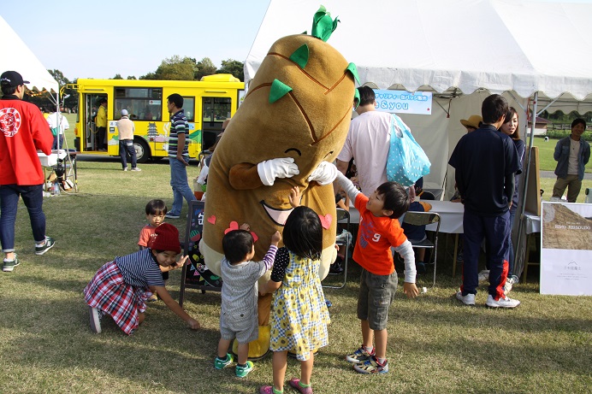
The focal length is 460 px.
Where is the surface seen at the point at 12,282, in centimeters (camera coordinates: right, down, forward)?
(-283, 85, 461)

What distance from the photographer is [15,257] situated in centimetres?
504

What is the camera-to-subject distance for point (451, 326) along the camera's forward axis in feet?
13.6

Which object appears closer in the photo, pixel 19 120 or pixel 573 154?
pixel 19 120

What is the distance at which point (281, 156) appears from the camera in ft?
9.72

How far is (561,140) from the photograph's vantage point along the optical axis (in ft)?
30.5

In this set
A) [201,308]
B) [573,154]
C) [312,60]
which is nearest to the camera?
[312,60]

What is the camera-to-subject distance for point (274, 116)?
2.81m

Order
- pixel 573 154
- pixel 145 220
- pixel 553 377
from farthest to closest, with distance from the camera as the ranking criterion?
pixel 573 154, pixel 145 220, pixel 553 377

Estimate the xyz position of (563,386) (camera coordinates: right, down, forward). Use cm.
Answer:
(185, 131, 320)

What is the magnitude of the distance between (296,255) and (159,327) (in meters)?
1.71

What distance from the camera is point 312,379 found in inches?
124

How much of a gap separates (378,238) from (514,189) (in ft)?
8.17

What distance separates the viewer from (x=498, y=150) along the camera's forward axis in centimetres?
441

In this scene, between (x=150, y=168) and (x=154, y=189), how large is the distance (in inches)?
162

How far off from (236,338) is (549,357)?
8.03 feet

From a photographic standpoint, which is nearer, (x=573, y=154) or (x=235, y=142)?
(x=235, y=142)

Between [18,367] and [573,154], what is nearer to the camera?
[18,367]

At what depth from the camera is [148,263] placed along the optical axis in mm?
3703

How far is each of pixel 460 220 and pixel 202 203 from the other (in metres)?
3.06

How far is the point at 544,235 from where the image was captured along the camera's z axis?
507cm

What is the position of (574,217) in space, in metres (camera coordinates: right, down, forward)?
(3.11, 0.23, 5.15)

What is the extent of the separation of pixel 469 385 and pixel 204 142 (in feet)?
44.7
